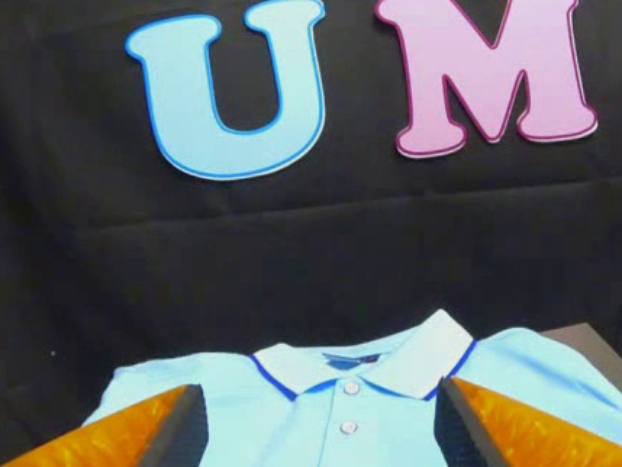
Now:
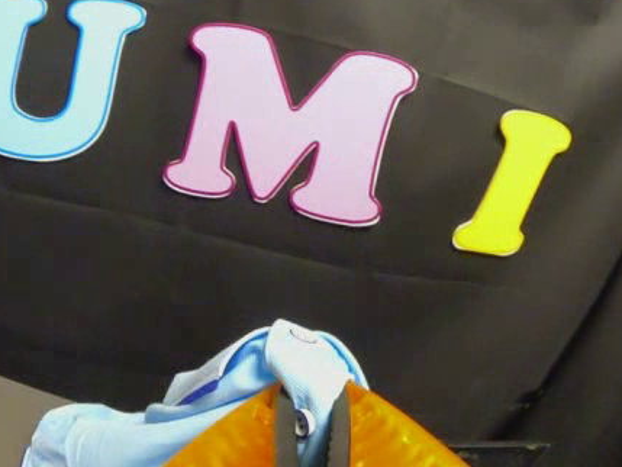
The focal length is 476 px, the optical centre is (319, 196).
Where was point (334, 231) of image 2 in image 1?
[564, 149]
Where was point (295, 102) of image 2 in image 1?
[490, 41]
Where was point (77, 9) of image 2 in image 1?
[253, 16]
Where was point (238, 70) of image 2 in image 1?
[431, 27]
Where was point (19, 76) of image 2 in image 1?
[216, 96]
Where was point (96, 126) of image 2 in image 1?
[318, 119]
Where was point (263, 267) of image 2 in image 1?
[513, 207]
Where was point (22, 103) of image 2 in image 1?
[230, 121]
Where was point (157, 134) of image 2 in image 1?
[377, 109]
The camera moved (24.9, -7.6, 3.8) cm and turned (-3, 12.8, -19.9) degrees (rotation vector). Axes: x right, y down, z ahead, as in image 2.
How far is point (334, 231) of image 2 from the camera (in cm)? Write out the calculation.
Match in image 1: (564, 149)
Lens distortion: too large to triangulate
Depth ≈ 77.5 cm
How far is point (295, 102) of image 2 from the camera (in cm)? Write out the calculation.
Match in image 1: (490, 41)
Lens distortion: too large to triangulate
Depth ≈ 71.1 cm
